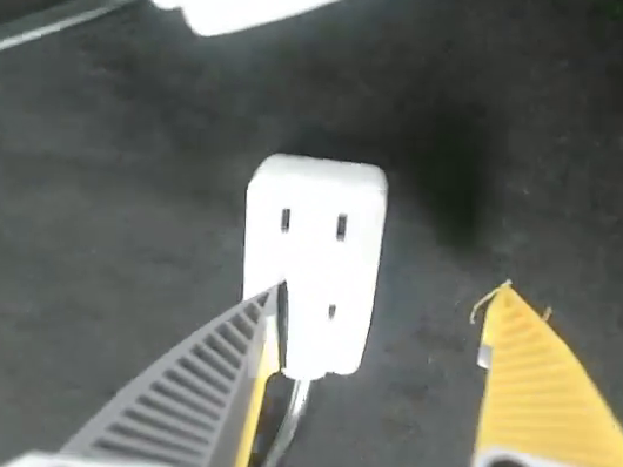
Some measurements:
Operator: What's the z-distance of the spot at pixel column 229, row 434 from the camera in inches? Roughly is fine.
Robot: 4 inches
Operator: Is the distance from the camera to the spot at pixel column 203, row 437 greater than the distance to the spot at pixel column 316, row 430? Reply YES or NO.
Robot: NO
Operator: depth of the spot at pixel column 392, row 398
Report lengths in inches. Roughly is fine.
Robot: 6 inches
Operator: The spot at pixel column 28, row 140 or the spot at pixel column 529, row 33: which one is nearer the camera?
Robot: The spot at pixel column 529, row 33
Operator: Depth to the spot at pixel column 490, row 29, please. Report lengths in inches. Roughly is fine.
Robot: 4 inches
Operator: How far does the spot at pixel column 229, row 434 sit from the spot at pixel column 392, row 398 in inches? Roughly is fine.
Robot: 3 inches
